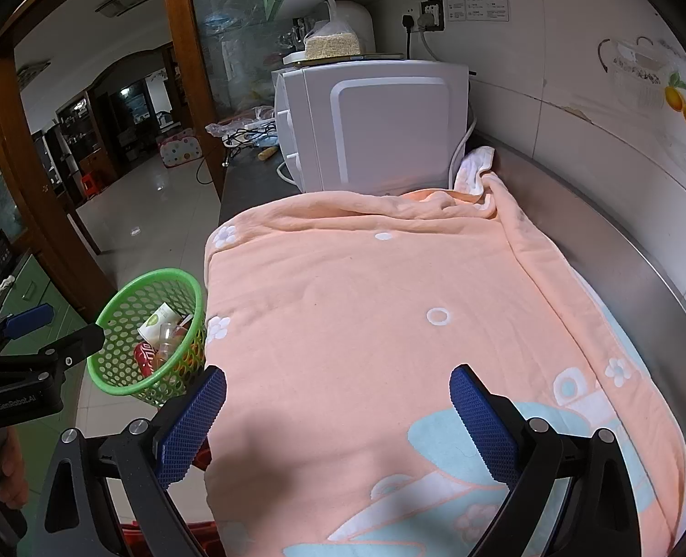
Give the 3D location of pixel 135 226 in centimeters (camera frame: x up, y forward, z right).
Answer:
(53.4, 219.1, -203.5)

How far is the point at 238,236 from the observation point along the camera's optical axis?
0.429 m

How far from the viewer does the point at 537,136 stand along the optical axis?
0.326 metres

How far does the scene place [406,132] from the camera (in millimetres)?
384

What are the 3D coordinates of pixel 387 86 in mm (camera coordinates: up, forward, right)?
(270, 325, 63)

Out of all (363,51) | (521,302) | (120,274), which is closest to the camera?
(521,302)

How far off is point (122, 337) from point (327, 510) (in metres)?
0.517

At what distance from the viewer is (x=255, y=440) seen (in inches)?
8.63

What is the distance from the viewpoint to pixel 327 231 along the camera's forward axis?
0.430 meters

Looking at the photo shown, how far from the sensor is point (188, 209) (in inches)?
86.82

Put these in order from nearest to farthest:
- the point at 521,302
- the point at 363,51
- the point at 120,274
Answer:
the point at 521,302 < the point at 363,51 < the point at 120,274

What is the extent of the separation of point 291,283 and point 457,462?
28.0 centimetres

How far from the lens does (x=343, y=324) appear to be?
306 mm

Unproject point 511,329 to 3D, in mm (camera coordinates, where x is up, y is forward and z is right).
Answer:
(-56, 277, 194)

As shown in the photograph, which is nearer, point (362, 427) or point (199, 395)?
point (199, 395)

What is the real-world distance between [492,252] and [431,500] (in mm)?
327

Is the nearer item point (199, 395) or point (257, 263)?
point (199, 395)

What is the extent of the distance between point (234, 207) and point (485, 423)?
0.572 meters

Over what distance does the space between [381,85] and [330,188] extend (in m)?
0.180

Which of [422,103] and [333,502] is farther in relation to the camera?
[422,103]

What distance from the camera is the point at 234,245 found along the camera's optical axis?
0.427 meters

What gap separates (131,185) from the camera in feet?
10.523

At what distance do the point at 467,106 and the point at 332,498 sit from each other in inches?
21.58
